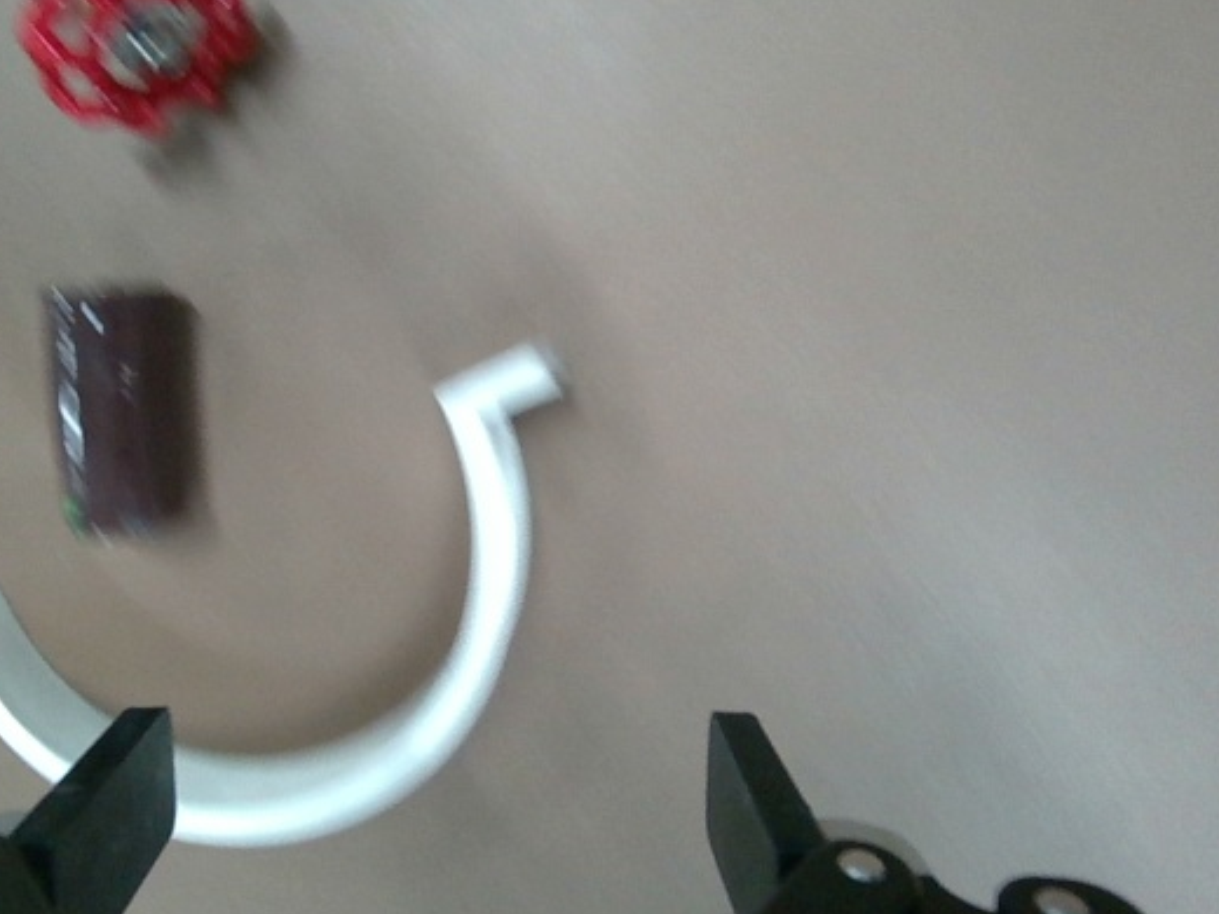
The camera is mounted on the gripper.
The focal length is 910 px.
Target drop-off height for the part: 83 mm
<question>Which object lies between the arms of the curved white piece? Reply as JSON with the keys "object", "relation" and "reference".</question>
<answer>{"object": "dark maroon cylinder", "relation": "between the arms of", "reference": "curved white piece"}</answer>
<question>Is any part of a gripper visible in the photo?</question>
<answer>Yes, its dark jaws are.</answer>
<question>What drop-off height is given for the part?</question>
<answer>The drop-off height given is 83 mm.</answer>
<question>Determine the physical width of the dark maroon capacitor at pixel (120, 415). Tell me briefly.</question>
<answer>The real-world width of the dark maroon capacitor at pixel (120, 415) is close to 35 millimeters.</answer>
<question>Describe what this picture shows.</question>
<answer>A blurry view past two black gripper jaws shows a red handwheel, a dark cylinder with printed markings and a curved white piece on a plain greyish-brown surface.</answer>
